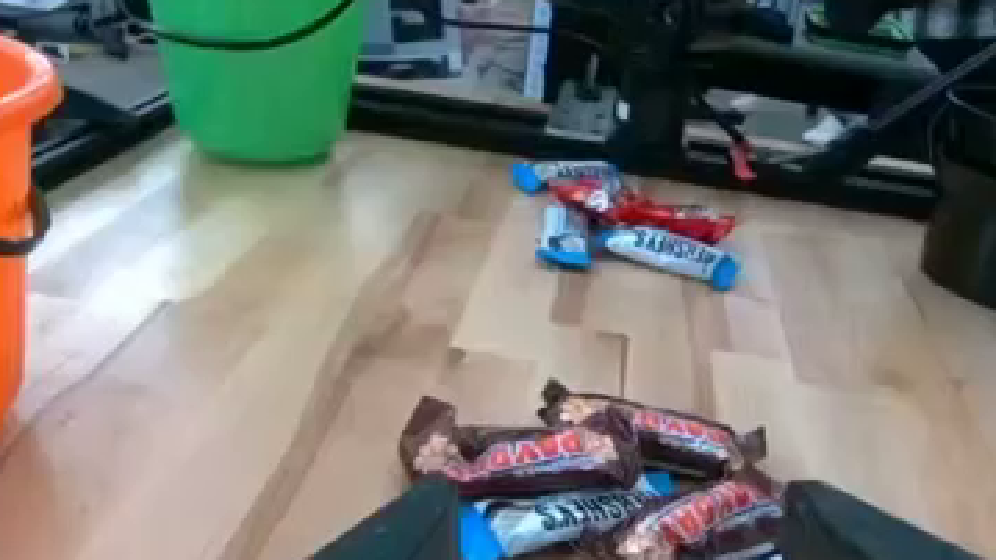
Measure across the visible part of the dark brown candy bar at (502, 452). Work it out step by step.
Real size: about 9.2 cm
Edge pixels: (400, 443), (640, 465)
Size in the image = sqrt((640 - 400)^2 + (465 - 443)^2) = 241 px
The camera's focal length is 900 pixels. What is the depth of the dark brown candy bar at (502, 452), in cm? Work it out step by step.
Distance from the camera = focal length * real size / size in the image = 900 * 9.2 / 241 = 34.4 cm
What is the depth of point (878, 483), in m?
0.39
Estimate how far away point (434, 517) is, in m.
0.09
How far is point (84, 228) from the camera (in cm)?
49.3
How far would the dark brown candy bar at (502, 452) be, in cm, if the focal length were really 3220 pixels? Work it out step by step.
Distance from the camera = focal length * real size / size in the image = 3220 * 9.2 / 241 = 122.9 cm
